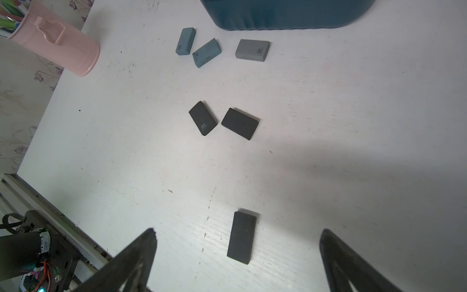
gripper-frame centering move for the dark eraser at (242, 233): 0.3 in right and 2.9 in down
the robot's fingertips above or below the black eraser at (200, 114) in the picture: below
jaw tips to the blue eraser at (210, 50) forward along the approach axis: 9.1 in
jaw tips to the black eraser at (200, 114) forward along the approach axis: 6.6 in
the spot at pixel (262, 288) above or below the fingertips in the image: below
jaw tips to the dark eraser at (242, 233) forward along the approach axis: 2.3 in
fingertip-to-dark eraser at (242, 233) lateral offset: 0.3 in right
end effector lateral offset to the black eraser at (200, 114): 2.1 in left
